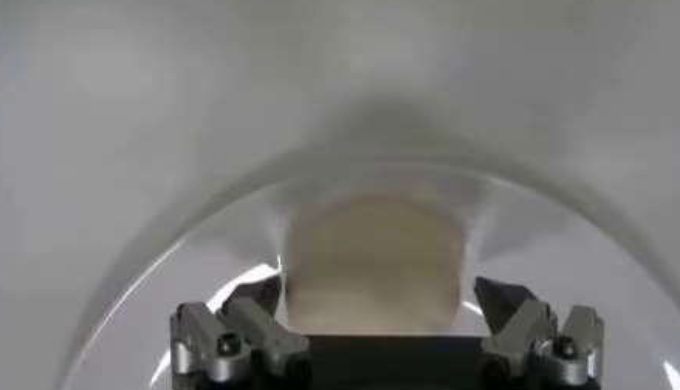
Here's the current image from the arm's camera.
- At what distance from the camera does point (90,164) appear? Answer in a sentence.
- That's 26.2cm.
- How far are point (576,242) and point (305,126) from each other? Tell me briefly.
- About 14.7cm.
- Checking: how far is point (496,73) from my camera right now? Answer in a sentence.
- I'd say 26.7cm.
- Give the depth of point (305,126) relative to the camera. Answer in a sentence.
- Its depth is about 26.3cm.
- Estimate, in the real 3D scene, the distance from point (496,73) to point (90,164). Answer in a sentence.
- I'd say 21.8cm.
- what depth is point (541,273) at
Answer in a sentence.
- The camera is 25.0cm from point (541,273).
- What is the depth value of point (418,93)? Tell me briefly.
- 26.6cm.
